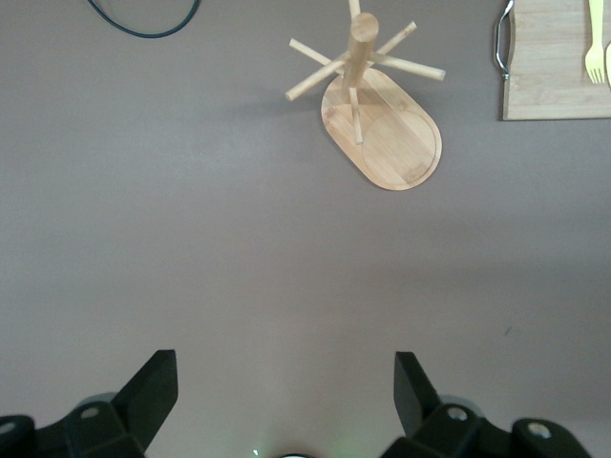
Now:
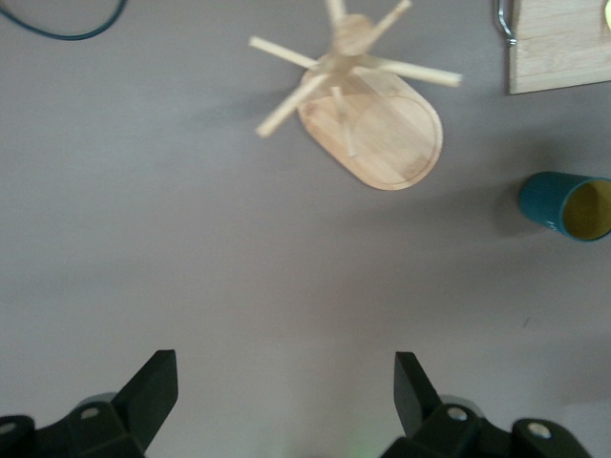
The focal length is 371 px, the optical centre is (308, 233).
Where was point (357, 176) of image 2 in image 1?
[364, 173]
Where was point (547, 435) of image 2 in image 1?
on the gripper
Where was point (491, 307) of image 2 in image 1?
[475, 311]
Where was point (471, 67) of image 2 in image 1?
[471, 94]
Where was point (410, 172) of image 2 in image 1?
[411, 176]
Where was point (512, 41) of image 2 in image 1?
[506, 76]
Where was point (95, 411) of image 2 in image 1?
on the gripper
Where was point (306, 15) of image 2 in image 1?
[337, 38]
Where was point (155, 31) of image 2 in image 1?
[214, 37]
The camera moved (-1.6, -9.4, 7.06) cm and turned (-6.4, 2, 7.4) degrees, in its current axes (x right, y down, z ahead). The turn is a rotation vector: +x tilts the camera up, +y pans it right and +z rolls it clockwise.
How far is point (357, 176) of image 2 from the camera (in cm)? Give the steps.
Same point in image 1: (364, 173)
Lens distortion: small
With the camera's turn undone = (364, 173) rotated by (6.4, -2, -7.4) degrees = (341, 124)
Parallax in y = 124 - 176 = -52 px
Pixels from centre = 124 - 233 = -109 px
Depth = (focal length * move down - pixels from centre * move ahead) / parallax = (371 * (-9.4) - (-109) * 7.06) / (-52) = (-3487.4 - (-769.54)) / (-52) = -2717.86 / (-52) = 52.3 cm
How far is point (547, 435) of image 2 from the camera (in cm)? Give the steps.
Same point in image 1: it moves with the camera, so can't triangulate
Depth by eye: about 9.3 cm
